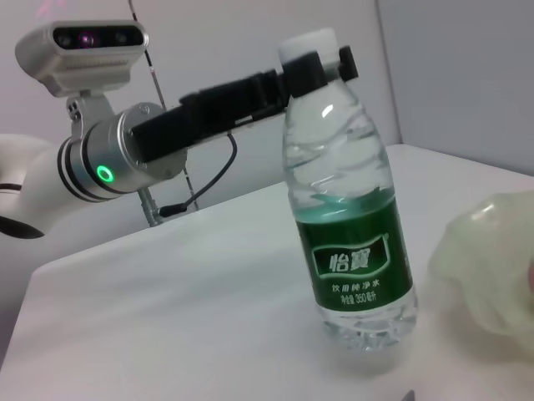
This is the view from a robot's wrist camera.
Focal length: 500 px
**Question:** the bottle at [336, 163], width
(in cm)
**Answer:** It measures about 5.8 cm.

